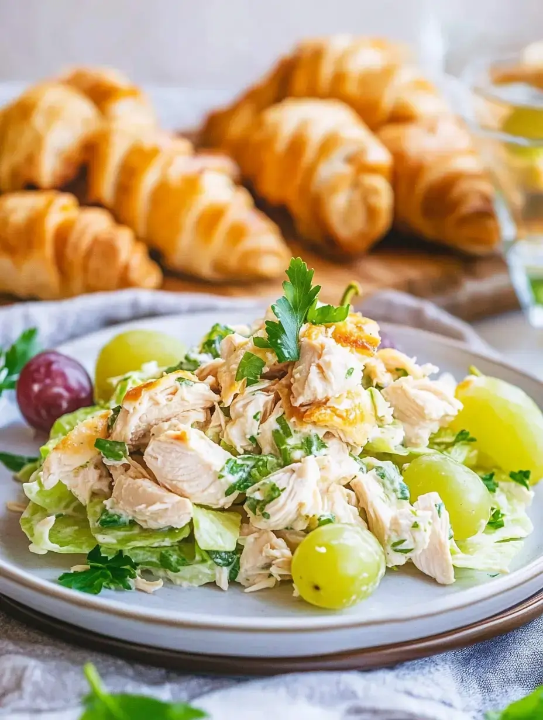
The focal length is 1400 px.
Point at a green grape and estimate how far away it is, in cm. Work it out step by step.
Location: (337, 566)
Edges: (294, 583), (382, 549)
Size in pixels = sqrt((382 - 294)**2 + (583 - 549)**2) = 94 px
Actual size ~ 2.3 cm
Distance from the camera = focal length * actual size / size in pixels = 1400 * 2.3 / 94 = 34.3 cm
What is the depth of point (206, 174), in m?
0.627
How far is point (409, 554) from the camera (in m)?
0.357
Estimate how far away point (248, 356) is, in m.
0.373
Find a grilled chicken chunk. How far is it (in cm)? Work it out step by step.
Location: (391, 513)
Edges: (370, 470), (412, 555)
Size in pixels = sqrt((412 - 370)**2 + (555 - 470)**2) = 95 px
Actual size ~ 2.4 cm
Distance from the camera = focal length * actual size / size in pixels = 1400 * 2.4 / 95 = 35.4 cm
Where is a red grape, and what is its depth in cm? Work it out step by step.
Location: (52, 388)
Edges: (22, 415), (80, 364)
Size in pixels = sqrt((80 - 22)**2 + (415 - 364)**2) = 77 px
Actual size ~ 2.4 cm
Distance from the camera = focal length * actual size / size in pixels = 1400 * 2.4 / 77 = 43.6 cm
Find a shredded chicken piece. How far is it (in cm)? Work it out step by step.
Location: (161, 406)
Edges: (111, 433), (208, 385)
Size in pixels = sqrt((208 - 111)**2 + (433 - 385)**2) = 108 px
Actual size ~ 2.9 cm
Distance from the camera = focal length * actual size / size in pixels = 1400 * 2.9 / 108 = 37.6 cm
